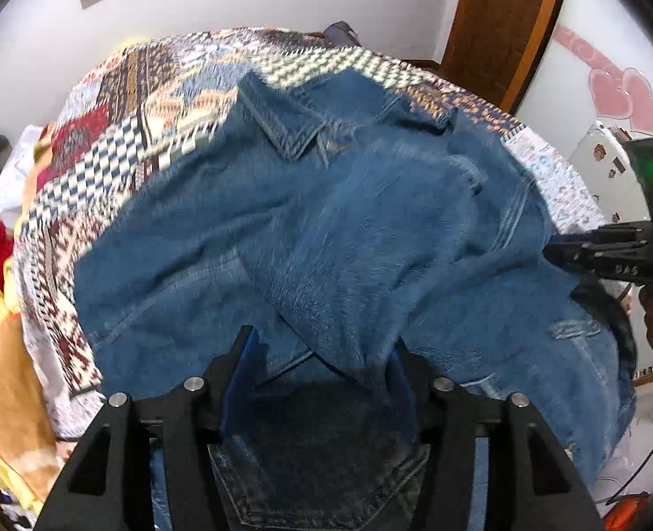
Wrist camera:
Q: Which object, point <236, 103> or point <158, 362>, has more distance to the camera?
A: Point <236, 103>
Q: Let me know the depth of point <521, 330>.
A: Roughly 13 centimetres
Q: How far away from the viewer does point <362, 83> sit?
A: Roughly 26 centimetres
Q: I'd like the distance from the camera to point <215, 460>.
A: Roughly 11 centimetres
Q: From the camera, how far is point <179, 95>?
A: Roughly 26 centimetres
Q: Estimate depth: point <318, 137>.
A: Roughly 23 centimetres
